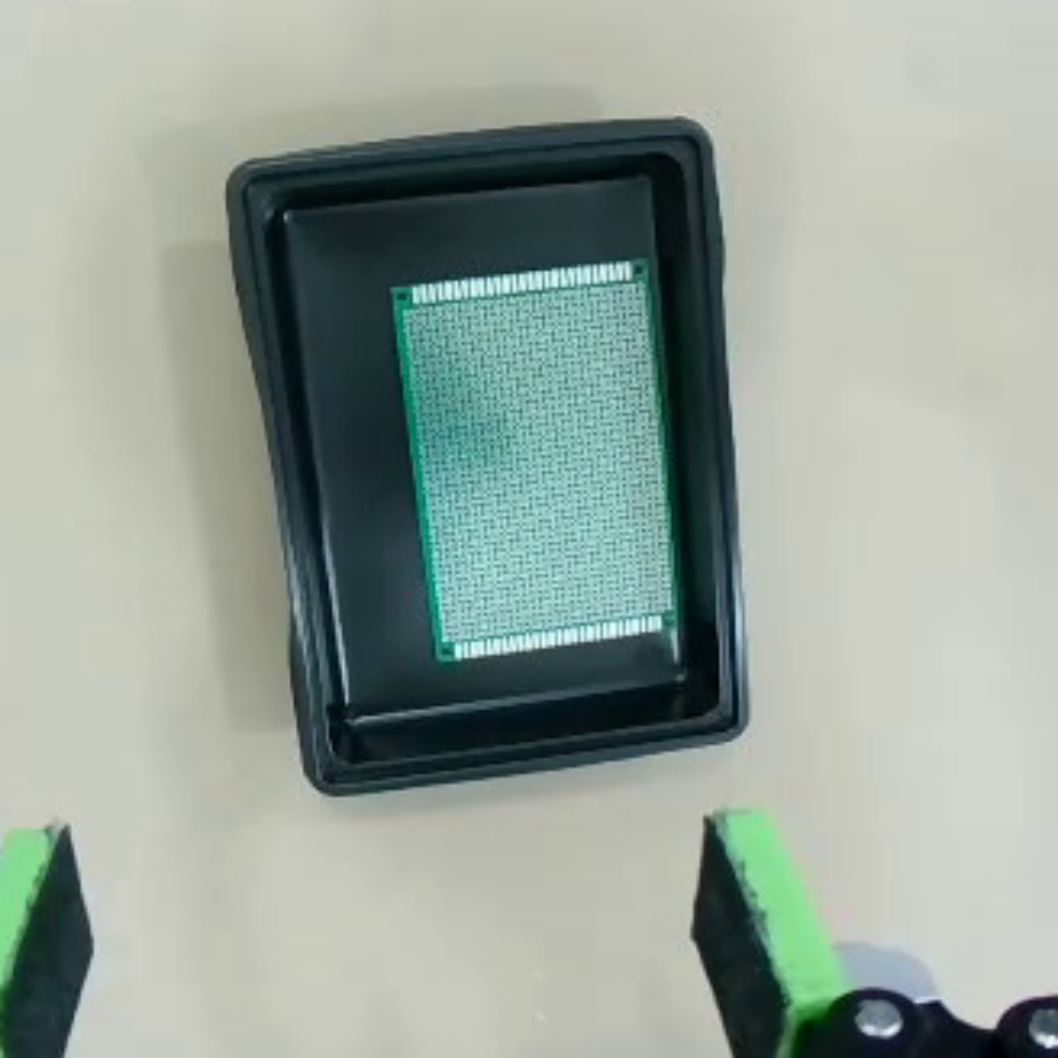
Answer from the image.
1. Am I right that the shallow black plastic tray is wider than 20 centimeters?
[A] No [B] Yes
A
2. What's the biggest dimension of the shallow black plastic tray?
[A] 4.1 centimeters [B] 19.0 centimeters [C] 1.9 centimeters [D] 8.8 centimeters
B
